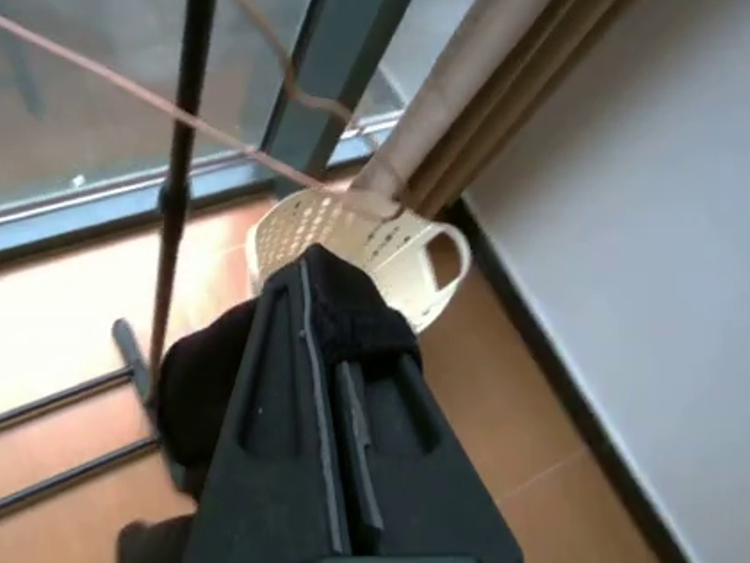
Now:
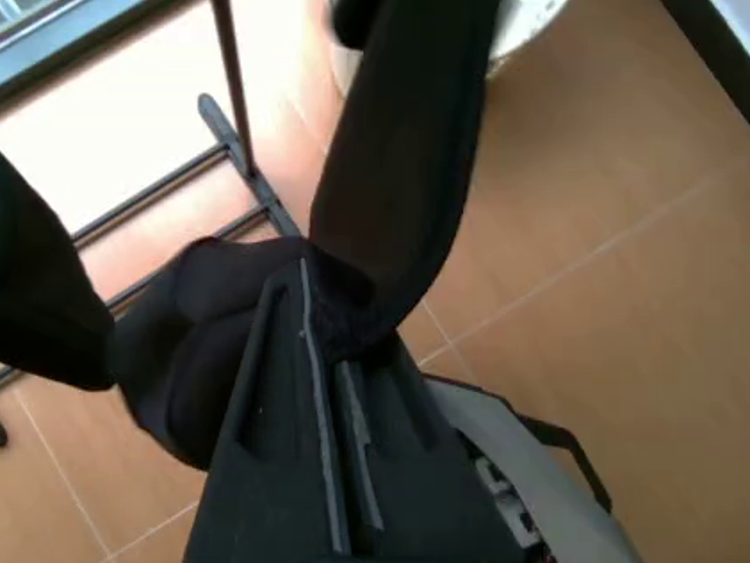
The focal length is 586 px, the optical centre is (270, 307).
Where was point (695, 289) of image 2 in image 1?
out of view
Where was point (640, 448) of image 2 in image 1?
out of view
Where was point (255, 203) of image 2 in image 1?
[148, 433]
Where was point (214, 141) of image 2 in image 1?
[120, 365]
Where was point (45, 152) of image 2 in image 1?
out of view
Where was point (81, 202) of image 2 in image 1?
out of view
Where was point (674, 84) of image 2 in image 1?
[519, 385]
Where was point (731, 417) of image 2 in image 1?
out of view
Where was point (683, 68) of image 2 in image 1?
[525, 373]
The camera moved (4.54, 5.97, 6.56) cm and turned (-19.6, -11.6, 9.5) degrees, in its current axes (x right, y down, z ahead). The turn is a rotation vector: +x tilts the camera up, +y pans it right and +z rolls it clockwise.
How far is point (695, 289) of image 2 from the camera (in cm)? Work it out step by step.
Same point in image 1: out of view, so can't triangulate
Estimated depth ≈ 114.9 cm
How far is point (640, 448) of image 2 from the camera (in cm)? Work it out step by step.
Same point in image 1: out of view, so can't triangulate
Estimated depth ≈ 110.2 cm
